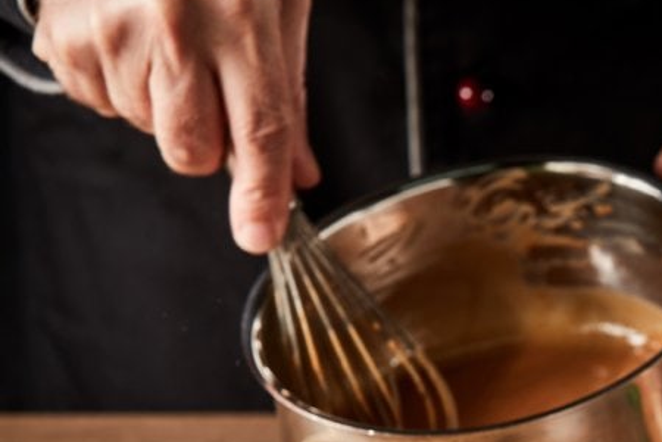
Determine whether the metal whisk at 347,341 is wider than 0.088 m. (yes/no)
No
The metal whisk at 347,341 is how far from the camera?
Roughly 1.30 m
